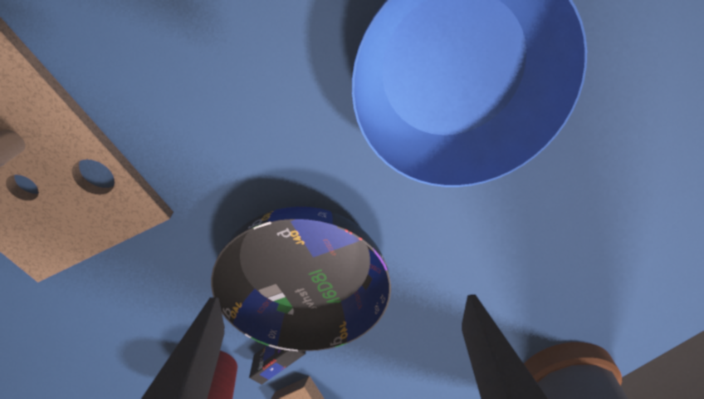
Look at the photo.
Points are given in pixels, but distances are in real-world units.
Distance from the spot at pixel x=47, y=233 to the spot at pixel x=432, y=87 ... 287 millimeters
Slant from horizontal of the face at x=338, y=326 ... 70°
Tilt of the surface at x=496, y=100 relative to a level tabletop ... 0°
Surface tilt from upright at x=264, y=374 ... 89°
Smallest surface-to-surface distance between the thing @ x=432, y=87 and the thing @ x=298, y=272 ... 53 millimeters
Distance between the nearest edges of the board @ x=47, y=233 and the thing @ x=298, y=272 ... 44 millimeters
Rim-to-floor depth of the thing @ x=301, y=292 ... 33 millimeters
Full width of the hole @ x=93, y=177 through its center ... 27 millimeters
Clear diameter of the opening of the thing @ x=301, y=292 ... 126 millimeters
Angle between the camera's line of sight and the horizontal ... 58°
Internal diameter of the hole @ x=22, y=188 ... 21 millimeters
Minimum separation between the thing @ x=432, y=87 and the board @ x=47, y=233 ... 157 millimeters
